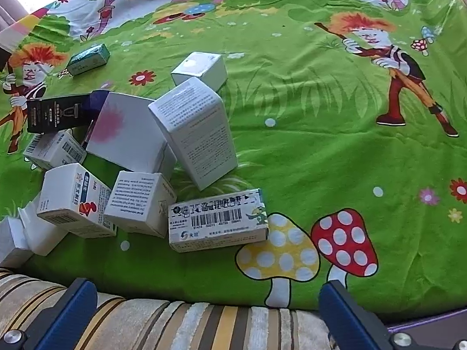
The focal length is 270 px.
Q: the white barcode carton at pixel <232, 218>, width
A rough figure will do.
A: 4 centimeters
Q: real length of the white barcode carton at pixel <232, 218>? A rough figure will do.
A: 7 centimeters
